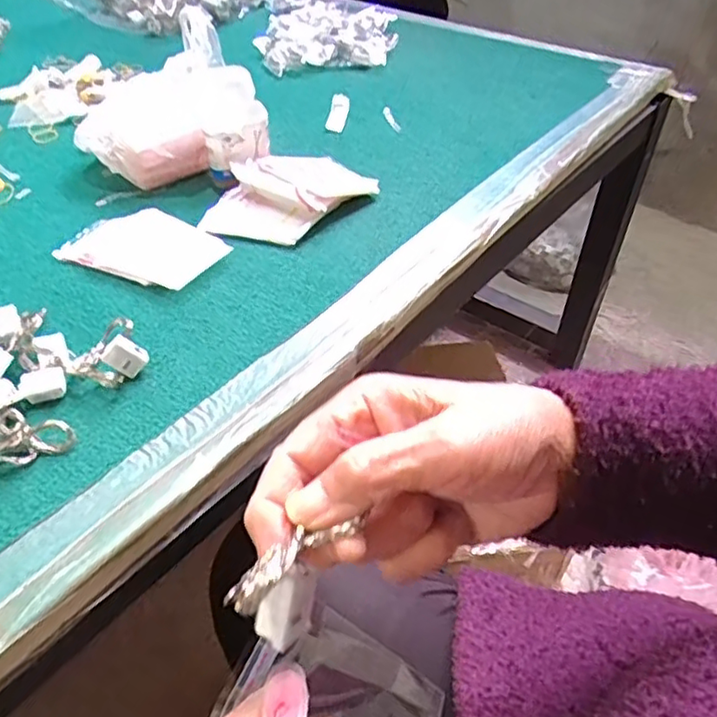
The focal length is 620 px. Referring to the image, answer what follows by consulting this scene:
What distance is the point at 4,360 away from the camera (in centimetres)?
43.2

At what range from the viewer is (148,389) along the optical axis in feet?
1.44

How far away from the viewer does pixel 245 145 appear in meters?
0.62

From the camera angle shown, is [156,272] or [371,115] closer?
[156,272]

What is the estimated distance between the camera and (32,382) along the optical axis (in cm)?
42.8

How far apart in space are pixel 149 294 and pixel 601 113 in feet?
2.01

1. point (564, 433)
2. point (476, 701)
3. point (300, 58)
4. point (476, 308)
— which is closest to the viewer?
point (564, 433)

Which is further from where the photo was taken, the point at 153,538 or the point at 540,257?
the point at 540,257

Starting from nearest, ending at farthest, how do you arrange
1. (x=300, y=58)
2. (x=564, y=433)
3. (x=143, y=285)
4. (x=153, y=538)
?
(x=564, y=433) → (x=153, y=538) → (x=143, y=285) → (x=300, y=58)

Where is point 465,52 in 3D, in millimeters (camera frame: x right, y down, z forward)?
(164, -469, 957)

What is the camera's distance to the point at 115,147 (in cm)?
62.0

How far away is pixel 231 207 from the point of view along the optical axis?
612 millimetres

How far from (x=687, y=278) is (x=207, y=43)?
128.7 centimetres

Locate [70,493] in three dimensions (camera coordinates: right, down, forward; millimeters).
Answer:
(-175, 82, 379)

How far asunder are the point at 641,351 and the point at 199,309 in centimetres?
114.3

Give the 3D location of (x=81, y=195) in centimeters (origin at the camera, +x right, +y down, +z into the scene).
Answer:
(-28.1, -16.5, 63.2)

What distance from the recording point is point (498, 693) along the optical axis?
34.3cm

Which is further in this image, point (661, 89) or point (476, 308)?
point (476, 308)

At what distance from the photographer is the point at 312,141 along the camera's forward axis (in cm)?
73.1

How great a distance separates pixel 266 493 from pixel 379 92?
735mm

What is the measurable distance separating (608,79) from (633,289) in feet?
2.29

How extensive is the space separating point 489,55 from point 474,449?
88.0 centimetres

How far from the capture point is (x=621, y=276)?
1.50 metres
